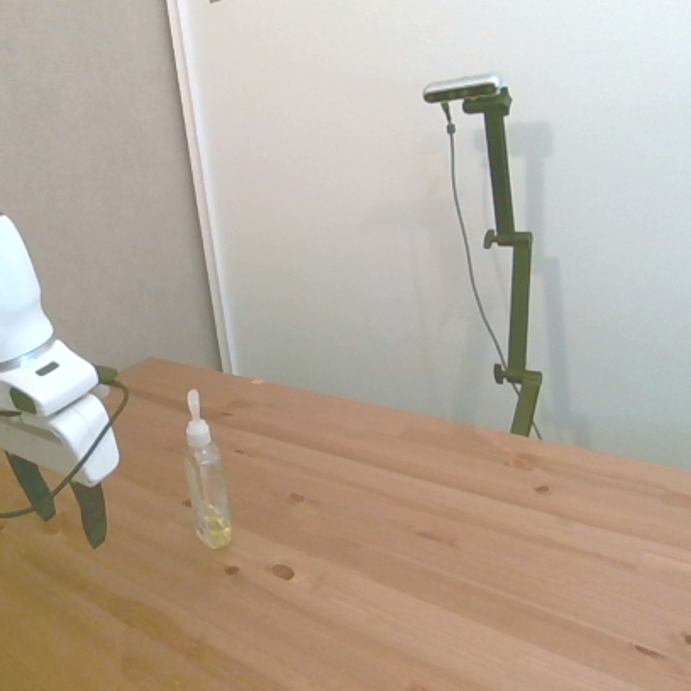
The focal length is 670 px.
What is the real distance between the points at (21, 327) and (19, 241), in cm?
7.7
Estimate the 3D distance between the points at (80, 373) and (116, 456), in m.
0.085
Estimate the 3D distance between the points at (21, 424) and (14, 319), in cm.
12.1
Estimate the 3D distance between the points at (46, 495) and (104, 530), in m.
0.091
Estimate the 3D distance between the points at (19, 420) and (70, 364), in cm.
9.3
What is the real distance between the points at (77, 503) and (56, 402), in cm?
13.4
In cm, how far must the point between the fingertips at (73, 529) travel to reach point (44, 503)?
4.5
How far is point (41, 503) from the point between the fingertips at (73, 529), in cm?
4.7
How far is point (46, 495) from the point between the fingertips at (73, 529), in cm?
4.9
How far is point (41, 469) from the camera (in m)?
0.723
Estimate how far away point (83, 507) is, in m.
0.649
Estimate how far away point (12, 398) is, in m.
0.599
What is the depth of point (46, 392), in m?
0.582
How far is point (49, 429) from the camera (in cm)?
62.0
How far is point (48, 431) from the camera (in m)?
0.624
